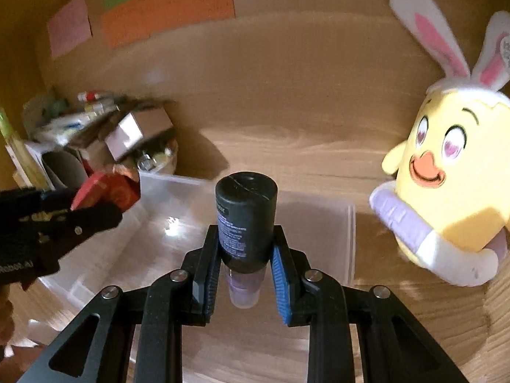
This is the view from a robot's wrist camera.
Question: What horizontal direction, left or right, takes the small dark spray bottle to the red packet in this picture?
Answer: Left.

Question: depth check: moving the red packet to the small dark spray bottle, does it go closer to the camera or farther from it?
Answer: Closer.

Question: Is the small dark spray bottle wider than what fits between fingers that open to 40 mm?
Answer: Nope.

